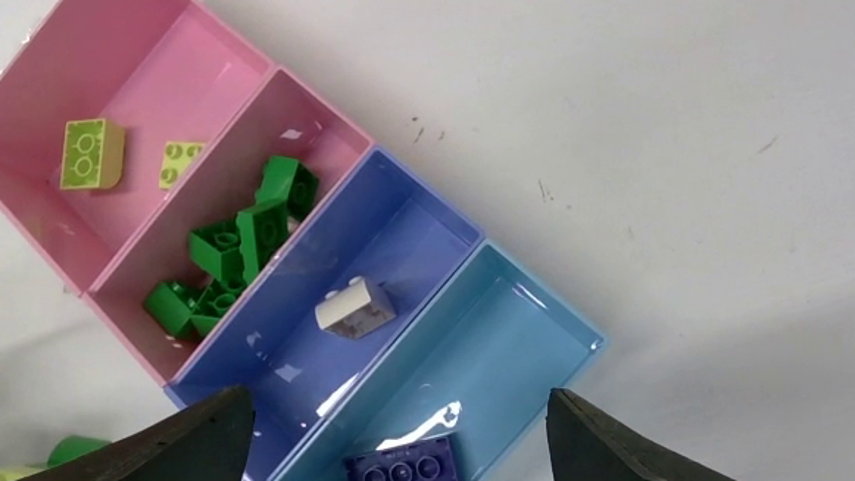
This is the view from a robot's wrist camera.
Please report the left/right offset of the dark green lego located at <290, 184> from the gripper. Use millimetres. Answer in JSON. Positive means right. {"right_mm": -70}
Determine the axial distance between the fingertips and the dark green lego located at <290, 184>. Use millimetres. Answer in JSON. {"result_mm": 197}
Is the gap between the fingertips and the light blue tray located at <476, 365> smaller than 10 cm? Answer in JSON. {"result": false}
